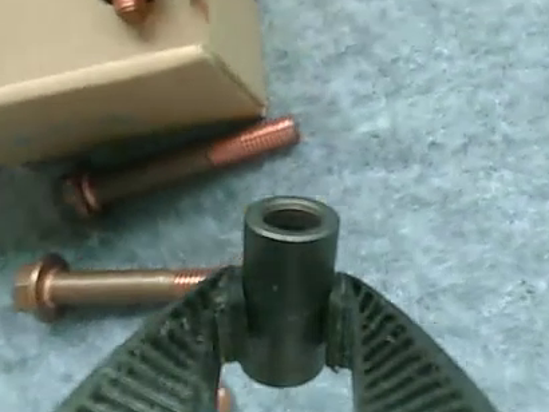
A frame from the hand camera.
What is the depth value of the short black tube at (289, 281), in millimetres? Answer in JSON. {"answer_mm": 113}
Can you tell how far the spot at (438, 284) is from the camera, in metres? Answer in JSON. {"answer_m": 0.168}
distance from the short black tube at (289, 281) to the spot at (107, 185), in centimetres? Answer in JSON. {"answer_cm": 9.4}
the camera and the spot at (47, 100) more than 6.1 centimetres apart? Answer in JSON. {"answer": true}
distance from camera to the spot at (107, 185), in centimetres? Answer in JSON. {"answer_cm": 18.7}
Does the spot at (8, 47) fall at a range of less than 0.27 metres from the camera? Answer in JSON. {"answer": true}
